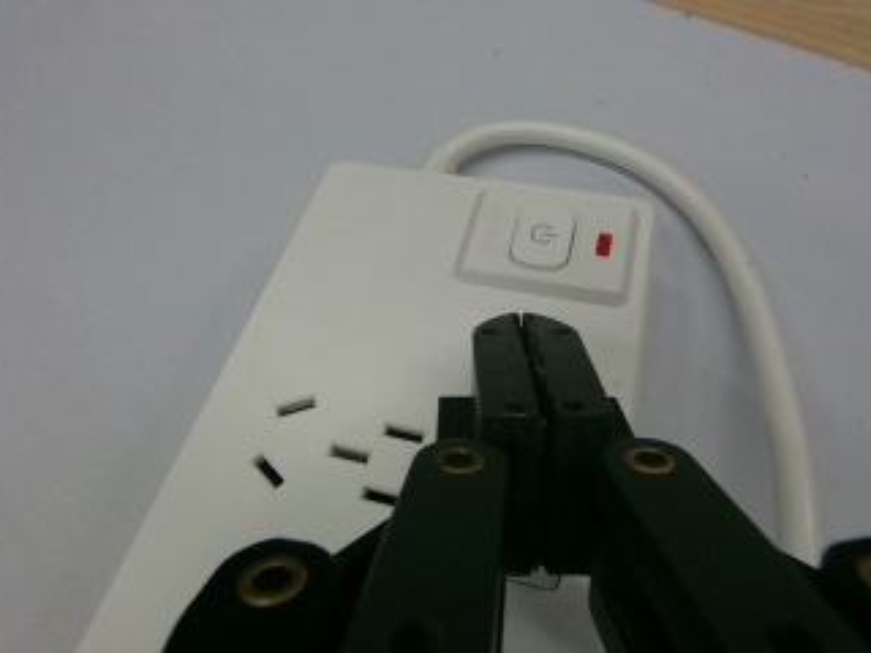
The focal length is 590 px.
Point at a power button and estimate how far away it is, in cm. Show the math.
Position in the image: (545, 229)
Edges: (514, 231), (571, 242)
Apparent size = sqrt((571 - 514)^2 + (242 - 231)^2) = 58 px
Physical size ≈ 1.3 cm
Distance from the camera = focal length * physical size / apparent size = 590 * 1.3 / 58 = 13.2 cm
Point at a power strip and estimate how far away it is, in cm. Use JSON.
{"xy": [425, 251], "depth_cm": 13.7}
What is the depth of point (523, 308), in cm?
12.7
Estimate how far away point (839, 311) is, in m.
0.15
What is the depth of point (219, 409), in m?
0.12
